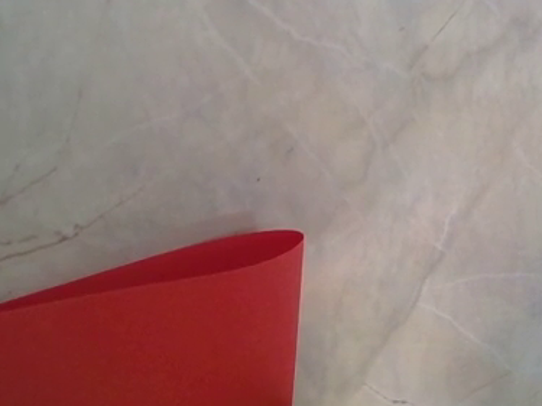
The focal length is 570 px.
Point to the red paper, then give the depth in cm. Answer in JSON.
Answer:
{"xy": [49, 382], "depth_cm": 6.3}

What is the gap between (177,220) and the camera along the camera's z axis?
7.0cm

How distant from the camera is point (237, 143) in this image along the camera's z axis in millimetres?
73

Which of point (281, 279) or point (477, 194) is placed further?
point (477, 194)

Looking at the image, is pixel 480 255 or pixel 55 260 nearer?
pixel 55 260

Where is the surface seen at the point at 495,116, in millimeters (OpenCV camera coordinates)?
(43, -17, 109)

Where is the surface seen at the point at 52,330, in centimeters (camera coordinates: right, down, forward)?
(-2.4, 1.4, 6.2)

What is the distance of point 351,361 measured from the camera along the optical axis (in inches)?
3.91

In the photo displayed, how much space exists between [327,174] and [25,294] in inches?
1.73

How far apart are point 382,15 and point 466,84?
0.03 meters

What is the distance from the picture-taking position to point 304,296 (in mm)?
87

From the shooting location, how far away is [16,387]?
0.06 m

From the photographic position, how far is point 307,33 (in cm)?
7.6

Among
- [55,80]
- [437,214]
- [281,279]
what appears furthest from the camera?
[437,214]

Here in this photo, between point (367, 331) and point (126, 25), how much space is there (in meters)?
0.07

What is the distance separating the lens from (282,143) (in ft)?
0.25

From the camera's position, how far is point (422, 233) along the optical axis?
10.3cm
